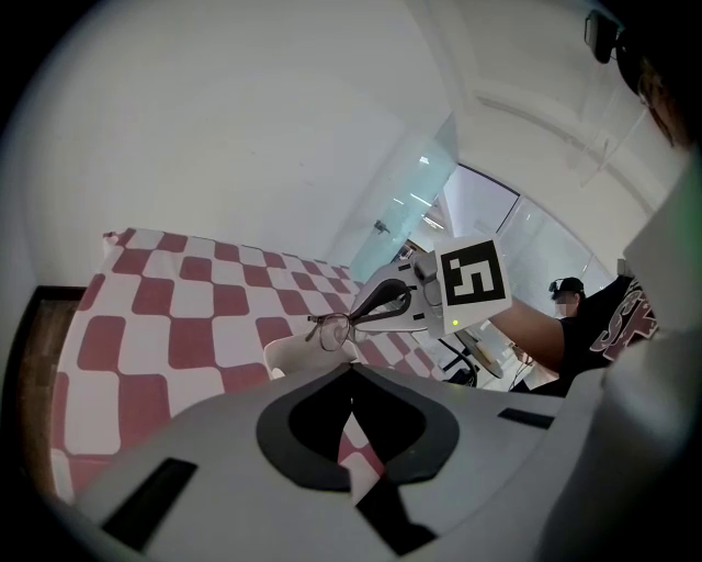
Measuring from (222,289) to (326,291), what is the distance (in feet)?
0.937

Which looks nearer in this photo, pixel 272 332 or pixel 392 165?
pixel 272 332

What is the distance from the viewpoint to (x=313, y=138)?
77.7 cm

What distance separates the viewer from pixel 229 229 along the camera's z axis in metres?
0.834

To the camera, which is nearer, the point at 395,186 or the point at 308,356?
the point at 308,356

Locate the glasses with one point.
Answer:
(335, 328)

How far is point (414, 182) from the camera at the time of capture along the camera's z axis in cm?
146.0

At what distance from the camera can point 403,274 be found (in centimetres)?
20.4

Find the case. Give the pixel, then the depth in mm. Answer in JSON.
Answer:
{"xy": [294, 355], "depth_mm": 243}

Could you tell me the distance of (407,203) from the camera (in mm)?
1615

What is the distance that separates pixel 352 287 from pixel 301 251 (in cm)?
82.8

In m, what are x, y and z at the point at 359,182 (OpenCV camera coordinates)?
(0.072, -0.787, 1.197)

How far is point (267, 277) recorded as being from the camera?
393 mm

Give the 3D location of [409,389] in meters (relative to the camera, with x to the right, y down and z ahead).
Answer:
(0.029, 0.053, 0.070)

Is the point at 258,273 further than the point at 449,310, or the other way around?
the point at 258,273

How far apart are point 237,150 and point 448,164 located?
7.011ft

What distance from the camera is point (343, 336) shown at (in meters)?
0.230

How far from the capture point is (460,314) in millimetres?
131

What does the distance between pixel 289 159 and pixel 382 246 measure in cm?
130.9
